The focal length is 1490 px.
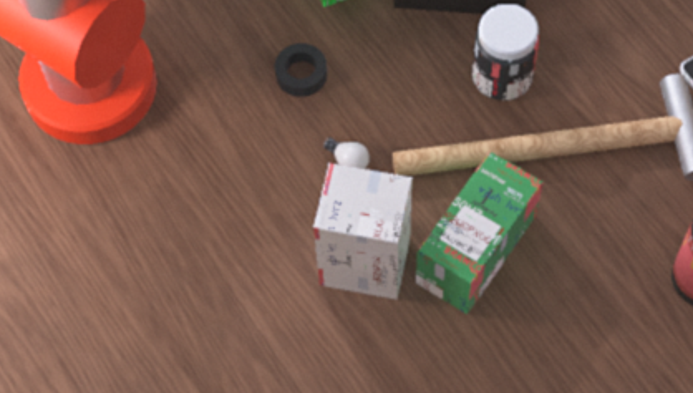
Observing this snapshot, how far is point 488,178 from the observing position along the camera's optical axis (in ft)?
4.65

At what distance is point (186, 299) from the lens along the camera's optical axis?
145.4 centimetres

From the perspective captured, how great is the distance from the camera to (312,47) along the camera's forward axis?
5.103 ft

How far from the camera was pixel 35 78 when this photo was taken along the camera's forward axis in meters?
1.53

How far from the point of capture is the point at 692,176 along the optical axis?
148.8cm

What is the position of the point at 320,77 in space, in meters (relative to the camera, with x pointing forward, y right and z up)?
(1.539, -0.027, 0.124)

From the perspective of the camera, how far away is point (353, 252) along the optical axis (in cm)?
136.9

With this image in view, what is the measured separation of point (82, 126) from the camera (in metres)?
1.50

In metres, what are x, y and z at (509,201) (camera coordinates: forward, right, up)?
(1.406, 0.155, -0.005)

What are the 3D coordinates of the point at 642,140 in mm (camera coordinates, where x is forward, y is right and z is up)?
(1498, 299, 57)

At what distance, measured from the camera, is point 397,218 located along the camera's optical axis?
133.9 cm

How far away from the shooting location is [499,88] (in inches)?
59.71
